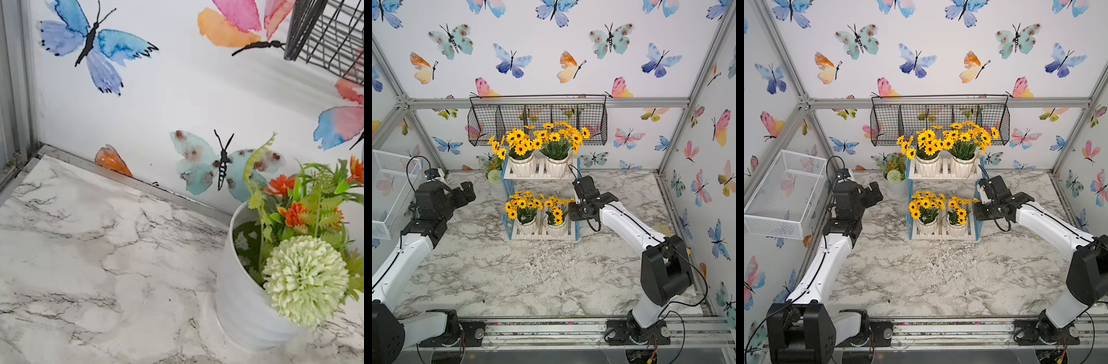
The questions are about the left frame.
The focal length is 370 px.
the white pot at 243,306 z-depth (meters): 0.330
the spot at pixel 44,294 distance from lens (meters): 0.379
measured depth of the spot at pixel 90,197 (meters): 0.485
the spot at pixel 67,95 z distance from camera (meters): 0.510
